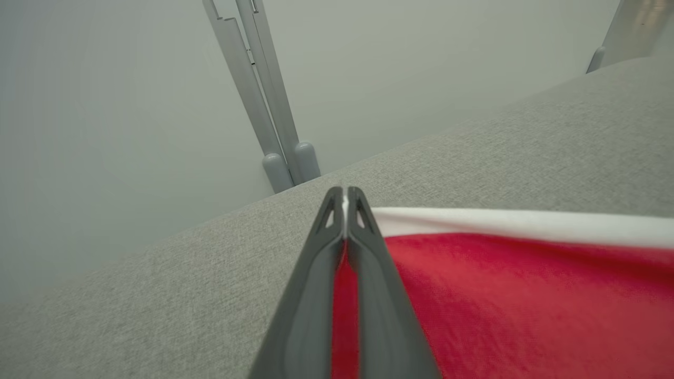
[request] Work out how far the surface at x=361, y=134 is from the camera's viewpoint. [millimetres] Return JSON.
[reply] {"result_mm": 544}
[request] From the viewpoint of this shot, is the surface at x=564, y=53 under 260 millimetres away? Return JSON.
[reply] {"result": false}
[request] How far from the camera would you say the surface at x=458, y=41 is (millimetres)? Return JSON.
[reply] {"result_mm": 505}
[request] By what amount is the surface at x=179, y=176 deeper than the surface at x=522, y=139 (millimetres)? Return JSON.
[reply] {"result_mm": 209}
